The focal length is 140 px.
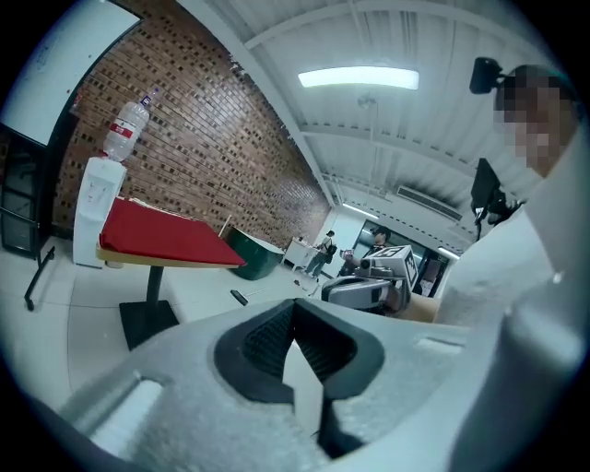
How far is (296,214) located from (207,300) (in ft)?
8.819

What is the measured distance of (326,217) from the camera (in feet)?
17.410

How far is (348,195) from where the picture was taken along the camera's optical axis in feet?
14.950

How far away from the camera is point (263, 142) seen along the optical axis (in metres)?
1.825

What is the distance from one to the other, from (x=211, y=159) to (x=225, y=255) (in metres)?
1.368

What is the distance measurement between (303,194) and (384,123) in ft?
7.378

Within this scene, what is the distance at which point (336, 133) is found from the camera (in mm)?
2005

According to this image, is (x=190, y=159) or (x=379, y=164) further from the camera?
(x=379, y=164)

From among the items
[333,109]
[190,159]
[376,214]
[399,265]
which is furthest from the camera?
[376,214]

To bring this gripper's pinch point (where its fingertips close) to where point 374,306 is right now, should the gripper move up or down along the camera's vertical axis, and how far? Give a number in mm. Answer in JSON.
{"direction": "down", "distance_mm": 54}

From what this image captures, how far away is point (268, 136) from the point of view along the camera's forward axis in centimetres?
184.9

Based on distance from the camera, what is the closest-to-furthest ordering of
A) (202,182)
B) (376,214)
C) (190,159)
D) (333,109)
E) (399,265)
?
(399,265)
(190,159)
(202,182)
(333,109)
(376,214)

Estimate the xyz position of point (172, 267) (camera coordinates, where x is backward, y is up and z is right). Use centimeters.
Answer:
(-127.5, -40.9, -140.7)

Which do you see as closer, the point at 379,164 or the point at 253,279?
the point at 253,279

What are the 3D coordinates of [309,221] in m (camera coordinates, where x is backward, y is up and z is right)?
(-4.234, 0.329, 0.431)

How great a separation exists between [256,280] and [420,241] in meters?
5.195

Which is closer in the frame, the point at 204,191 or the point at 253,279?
the point at 204,191

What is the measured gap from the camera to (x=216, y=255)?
593mm

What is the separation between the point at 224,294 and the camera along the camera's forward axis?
1.417 metres

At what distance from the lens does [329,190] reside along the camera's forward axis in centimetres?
440.8

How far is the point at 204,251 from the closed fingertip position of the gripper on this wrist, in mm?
621

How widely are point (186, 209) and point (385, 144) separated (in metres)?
2.778

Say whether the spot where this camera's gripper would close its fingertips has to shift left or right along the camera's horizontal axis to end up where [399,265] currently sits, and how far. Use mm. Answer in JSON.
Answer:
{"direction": "right", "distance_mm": 155}

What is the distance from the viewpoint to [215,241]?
2.404 ft

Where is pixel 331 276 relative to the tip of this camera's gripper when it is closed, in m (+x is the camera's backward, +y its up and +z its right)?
(-4.706, -1.527, 1.298)

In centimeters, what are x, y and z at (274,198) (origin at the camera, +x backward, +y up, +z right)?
(-256.5, 63.7, -39.4)

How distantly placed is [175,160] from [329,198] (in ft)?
14.019
